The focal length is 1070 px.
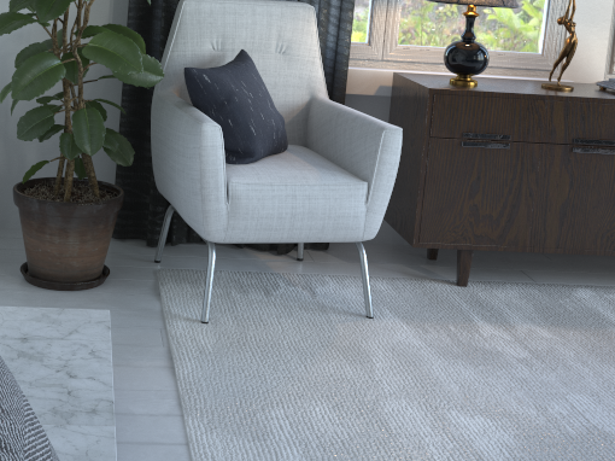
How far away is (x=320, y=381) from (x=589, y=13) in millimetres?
1844

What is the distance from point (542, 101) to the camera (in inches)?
127

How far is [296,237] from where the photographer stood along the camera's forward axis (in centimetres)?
287

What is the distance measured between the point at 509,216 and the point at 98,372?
1618 mm

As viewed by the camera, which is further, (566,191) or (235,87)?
(566,191)

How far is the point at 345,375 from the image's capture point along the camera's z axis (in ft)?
8.48

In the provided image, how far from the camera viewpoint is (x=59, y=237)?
2904 mm

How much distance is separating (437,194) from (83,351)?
55.4 inches

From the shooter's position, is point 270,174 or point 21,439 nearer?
point 21,439

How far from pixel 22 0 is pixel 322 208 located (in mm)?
987

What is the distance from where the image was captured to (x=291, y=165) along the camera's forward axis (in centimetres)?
294

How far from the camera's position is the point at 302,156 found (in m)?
3.08

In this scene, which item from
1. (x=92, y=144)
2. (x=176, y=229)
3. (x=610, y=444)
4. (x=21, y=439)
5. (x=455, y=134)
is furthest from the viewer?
(x=176, y=229)

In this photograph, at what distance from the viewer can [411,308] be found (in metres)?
3.12

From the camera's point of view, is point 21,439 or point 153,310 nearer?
point 21,439

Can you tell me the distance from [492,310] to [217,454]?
4.17 feet

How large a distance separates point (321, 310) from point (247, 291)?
0.23 m

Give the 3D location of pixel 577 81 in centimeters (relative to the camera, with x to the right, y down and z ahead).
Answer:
(92, -52, 376)

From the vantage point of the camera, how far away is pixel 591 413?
2525 mm

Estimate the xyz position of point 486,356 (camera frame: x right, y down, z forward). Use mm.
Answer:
(443, 310, 2800)

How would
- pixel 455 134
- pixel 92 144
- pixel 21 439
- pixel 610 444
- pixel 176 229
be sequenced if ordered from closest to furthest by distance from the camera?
pixel 21 439 < pixel 610 444 < pixel 92 144 < pixel 455 134 < pixel 176 229

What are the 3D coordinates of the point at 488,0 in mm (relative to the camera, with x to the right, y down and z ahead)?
(527, -668, 3124)

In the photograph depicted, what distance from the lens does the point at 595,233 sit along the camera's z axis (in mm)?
3373
